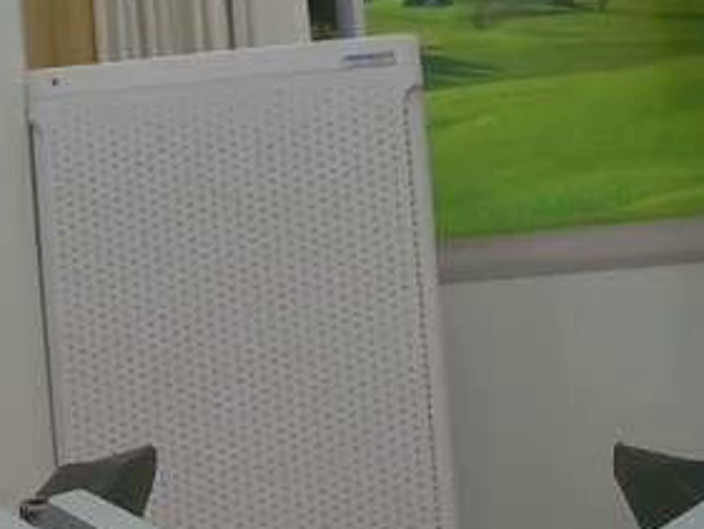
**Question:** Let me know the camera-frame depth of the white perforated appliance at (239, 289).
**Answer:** Around 1.37 metres.

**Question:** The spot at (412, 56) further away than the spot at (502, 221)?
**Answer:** Nope.

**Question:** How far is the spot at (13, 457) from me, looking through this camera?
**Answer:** Around 1.44 metres.

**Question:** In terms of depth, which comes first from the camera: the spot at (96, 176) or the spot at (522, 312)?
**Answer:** The spot at (96, 176).

